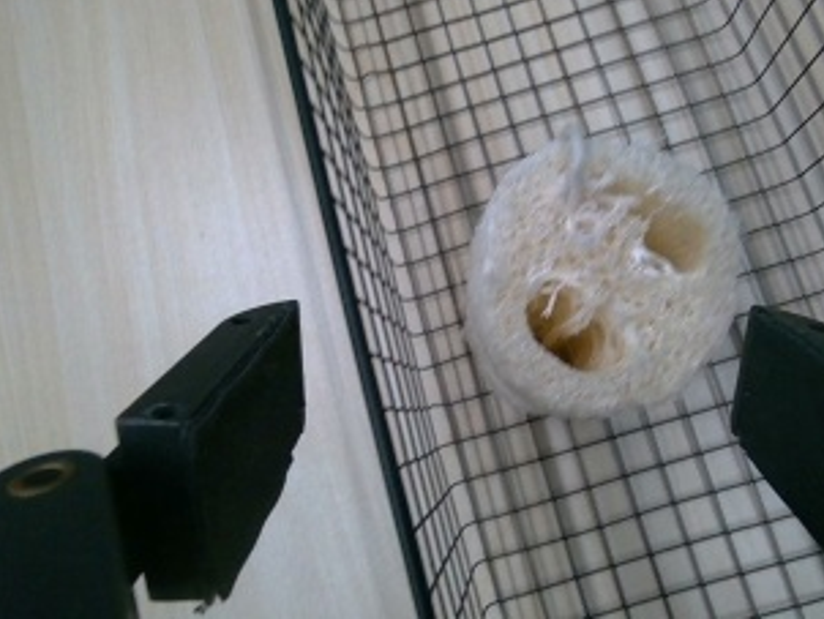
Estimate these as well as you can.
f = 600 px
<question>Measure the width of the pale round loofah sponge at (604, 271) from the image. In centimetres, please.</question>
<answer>The pale round loofah sponge at (604, 271): about 5.7 centimetres.</answer>
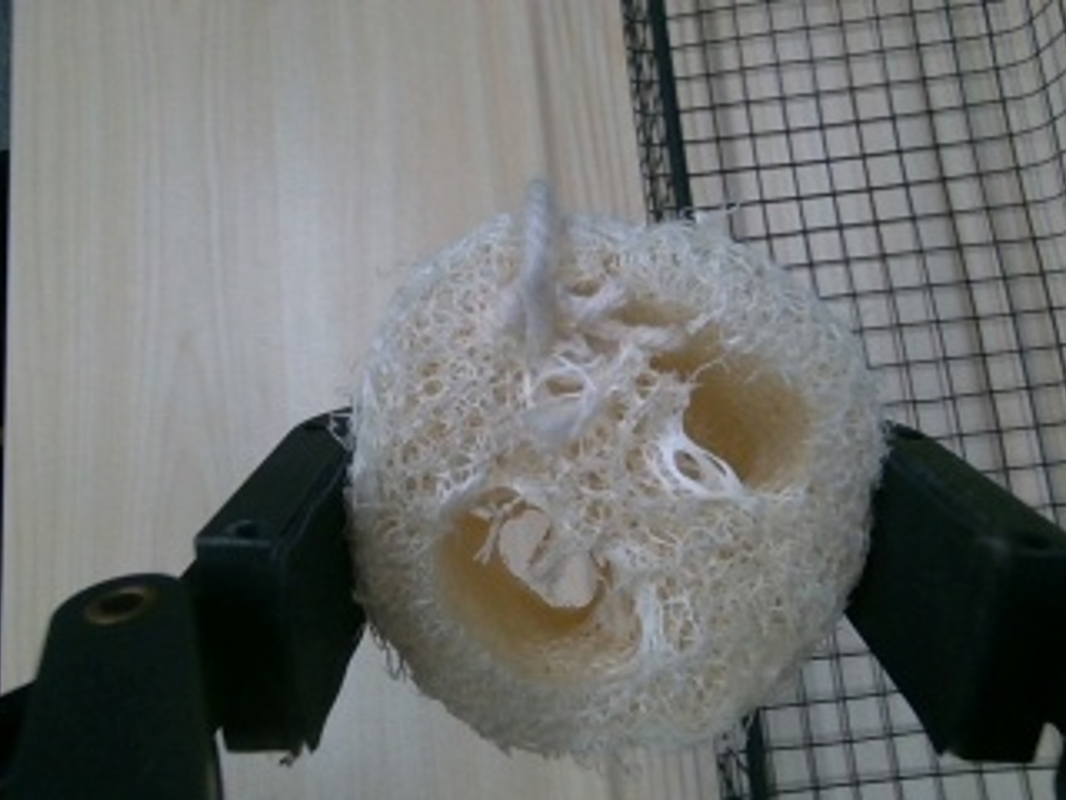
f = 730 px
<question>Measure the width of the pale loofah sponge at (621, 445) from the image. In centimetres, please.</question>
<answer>The pale loofah sponge at (621, 445): about 5.0 centimetres.</answer>
